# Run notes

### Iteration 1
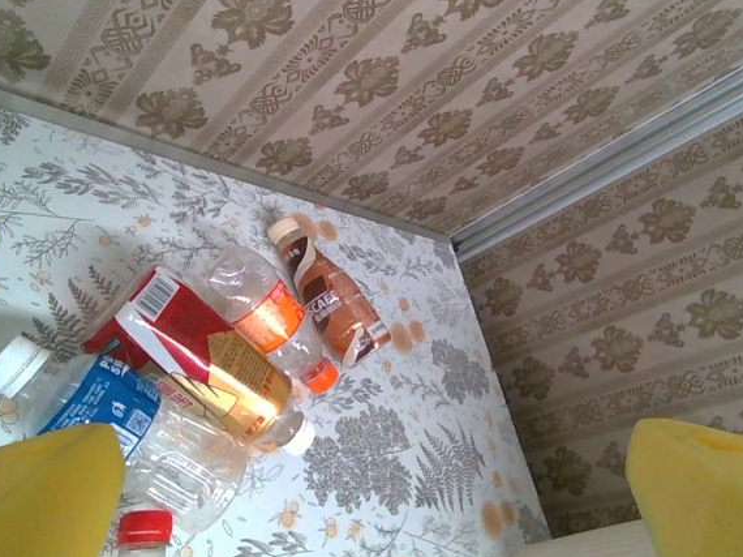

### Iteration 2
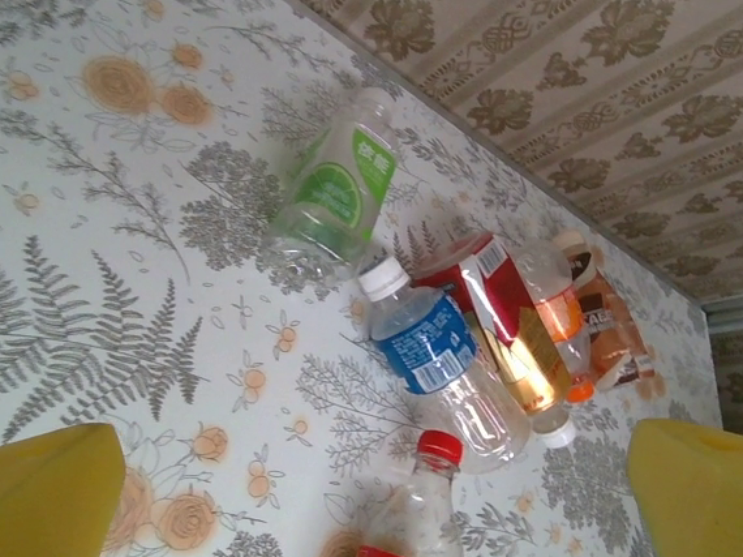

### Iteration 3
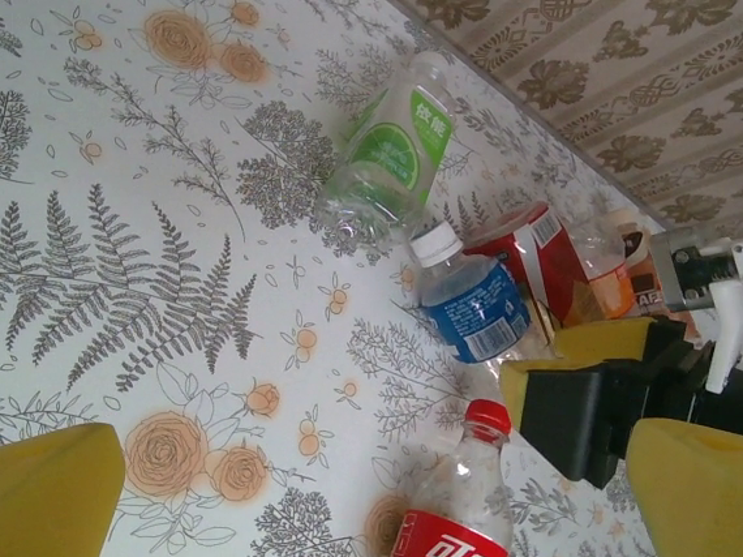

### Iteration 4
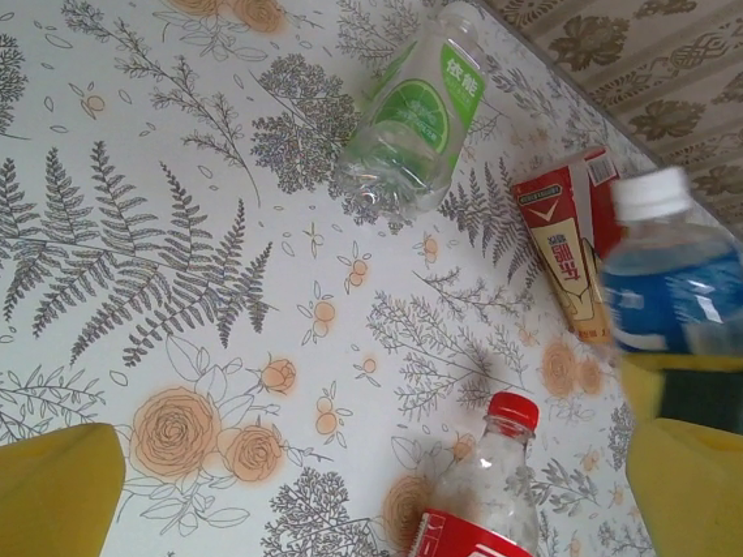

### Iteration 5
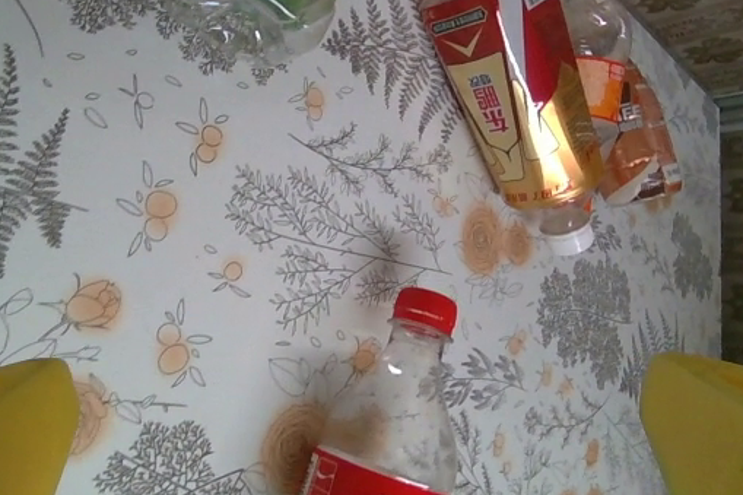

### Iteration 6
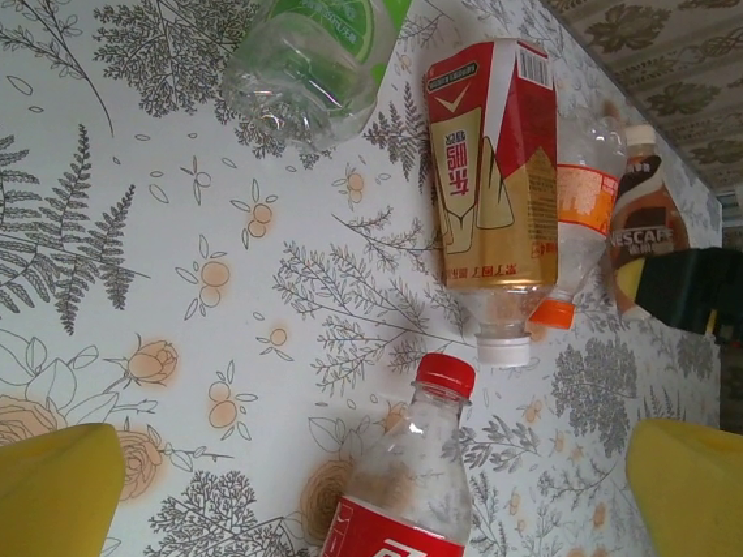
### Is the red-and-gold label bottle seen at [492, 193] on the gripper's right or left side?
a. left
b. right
b. right

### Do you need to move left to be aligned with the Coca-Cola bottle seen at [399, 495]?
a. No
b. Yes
a. No

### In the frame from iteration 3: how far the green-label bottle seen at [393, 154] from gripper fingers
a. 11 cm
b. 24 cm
b. 24 cm

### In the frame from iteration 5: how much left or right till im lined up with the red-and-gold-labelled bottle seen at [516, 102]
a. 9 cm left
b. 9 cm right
b. 9 cm right

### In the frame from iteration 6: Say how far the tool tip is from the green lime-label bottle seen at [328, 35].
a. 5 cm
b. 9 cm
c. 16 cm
c. 16 cm

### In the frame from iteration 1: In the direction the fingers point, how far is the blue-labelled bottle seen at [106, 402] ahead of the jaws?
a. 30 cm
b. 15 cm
b. 15 cm

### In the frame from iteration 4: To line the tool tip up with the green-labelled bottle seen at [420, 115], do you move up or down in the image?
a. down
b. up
b. up

